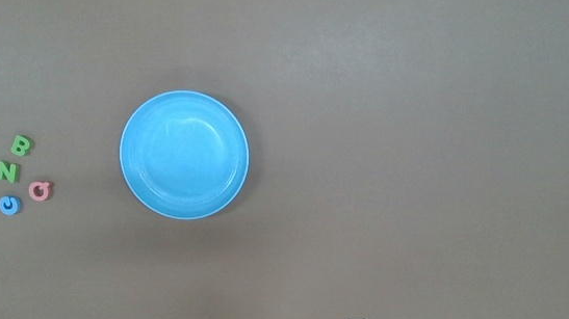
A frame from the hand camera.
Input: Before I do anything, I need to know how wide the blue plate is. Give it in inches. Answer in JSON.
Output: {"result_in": 7.8}
